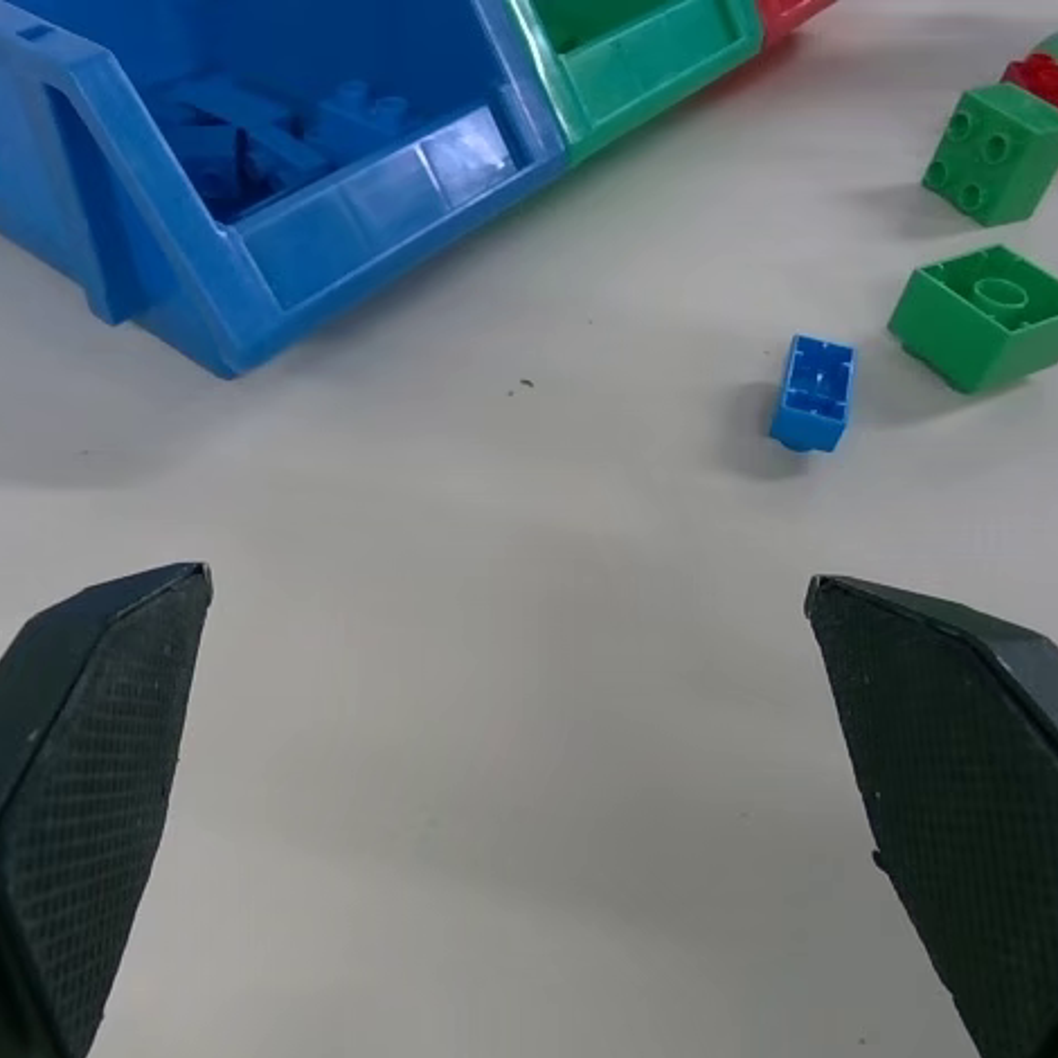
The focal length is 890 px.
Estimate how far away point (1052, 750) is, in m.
0.064
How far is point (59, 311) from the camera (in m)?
0.237
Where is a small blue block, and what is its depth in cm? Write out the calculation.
Location: (816, 399)
Edge pixels: (782, 389), (850, 405)
Size in pixels = sqrt((850 - 782)**2 + (405 - 389)**2) = 70 px
Real size ~ 1.5 cm
Distance = focal length * real size / size in pixels = 890 * 1.5 / 70 = 19.1 cm
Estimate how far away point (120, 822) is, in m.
0.075
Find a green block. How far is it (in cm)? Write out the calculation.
Location: (991, 320)
Edge pixels: (914, 272), (1052, 364)
Size in pixels = sqrt((1052 - 914)**2 + (364 - 272)**2) = 166 px
Real size ~ 4.3 cm
Distance = focal length * real size / size in pixels = 890 * 4.3 / 166 = 23.1 cm
